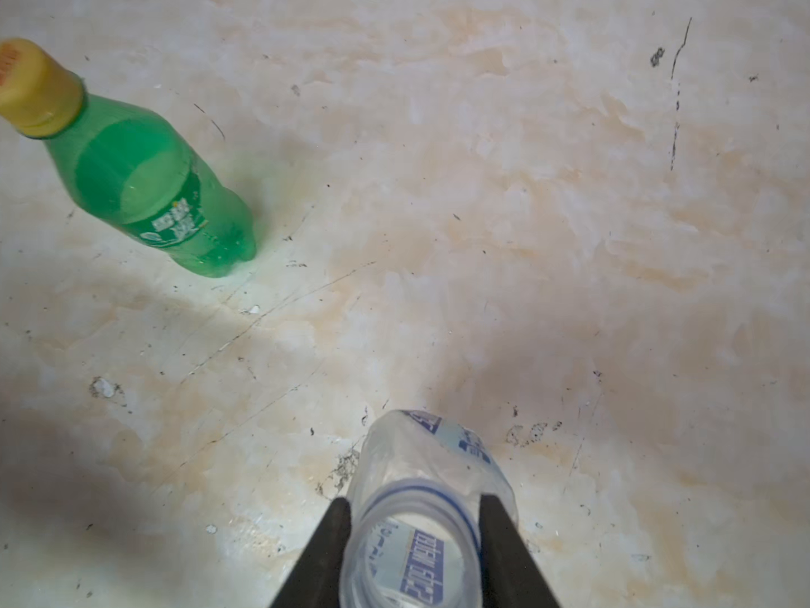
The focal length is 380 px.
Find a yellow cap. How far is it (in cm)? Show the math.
Position in the image: (25, 86)
Opposite edges: (3, 118), (51, 57)
Span in pixels = sqrt((51 - 3)^2 + (118 - 57)^2) = 78 px
Real span ≈ 3.0 cm
Distance = focal length * real span / span in pixels = 380 * 3.0 / 78 = 14.6 cm
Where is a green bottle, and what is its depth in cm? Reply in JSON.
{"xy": [151, 195], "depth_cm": 19.7}
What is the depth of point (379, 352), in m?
0.278
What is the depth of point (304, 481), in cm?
25.9
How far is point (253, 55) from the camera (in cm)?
34.4
